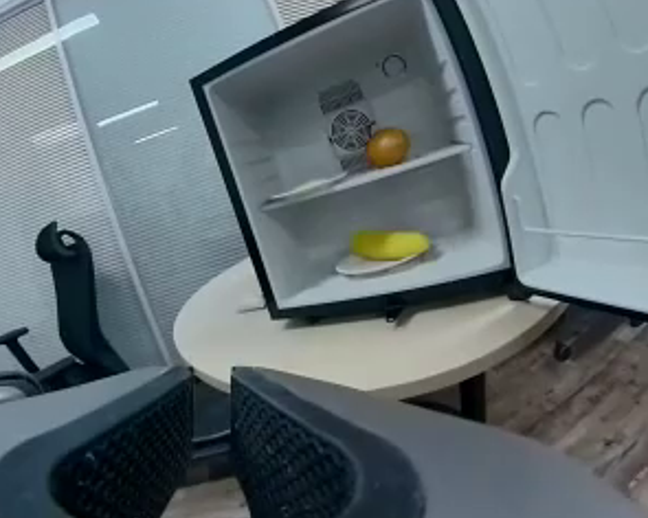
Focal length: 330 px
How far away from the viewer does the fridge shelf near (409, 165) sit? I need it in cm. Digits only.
50.5

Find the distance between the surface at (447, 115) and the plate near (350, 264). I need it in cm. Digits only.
31.3

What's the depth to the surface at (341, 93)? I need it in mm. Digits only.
629

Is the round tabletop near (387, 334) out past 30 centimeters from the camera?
Yes.

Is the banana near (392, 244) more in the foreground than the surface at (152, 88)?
Yes.

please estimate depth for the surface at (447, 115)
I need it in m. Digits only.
0.562

